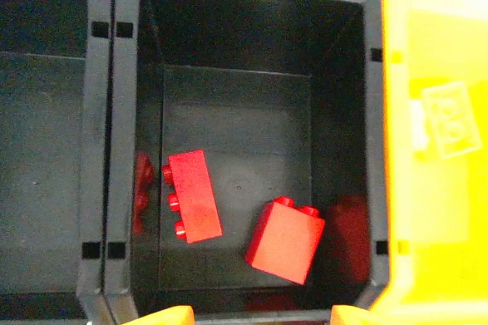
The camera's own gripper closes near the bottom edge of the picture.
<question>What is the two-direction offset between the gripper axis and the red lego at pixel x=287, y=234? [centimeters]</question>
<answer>1.5 right, then 2.5 down</answer>
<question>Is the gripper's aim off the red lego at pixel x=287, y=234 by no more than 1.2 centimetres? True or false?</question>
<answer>false</answer>
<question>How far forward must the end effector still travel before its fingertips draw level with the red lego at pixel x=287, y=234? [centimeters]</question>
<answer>8.8</answer>
